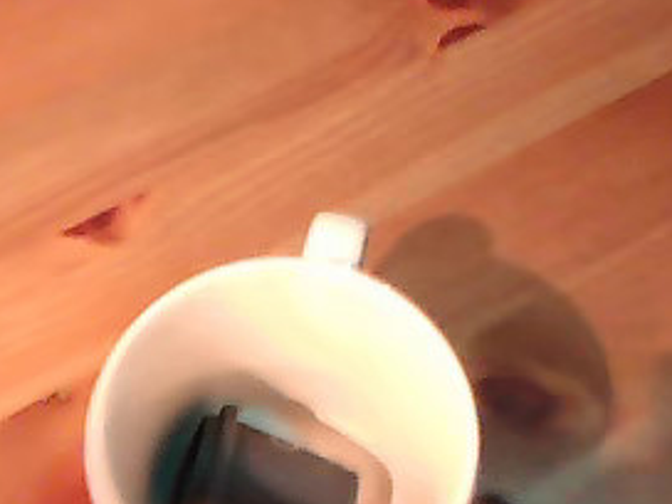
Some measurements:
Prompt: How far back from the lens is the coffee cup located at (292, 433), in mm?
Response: Approximately 304 mm.

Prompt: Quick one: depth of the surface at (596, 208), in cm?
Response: 35.5 cm.

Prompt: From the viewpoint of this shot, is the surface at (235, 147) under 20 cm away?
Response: No.

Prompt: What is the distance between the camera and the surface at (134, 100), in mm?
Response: Approximately 362 mm.

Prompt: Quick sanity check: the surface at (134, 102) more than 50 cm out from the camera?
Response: No.

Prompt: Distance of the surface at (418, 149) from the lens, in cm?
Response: The depth is 36.0 cm.

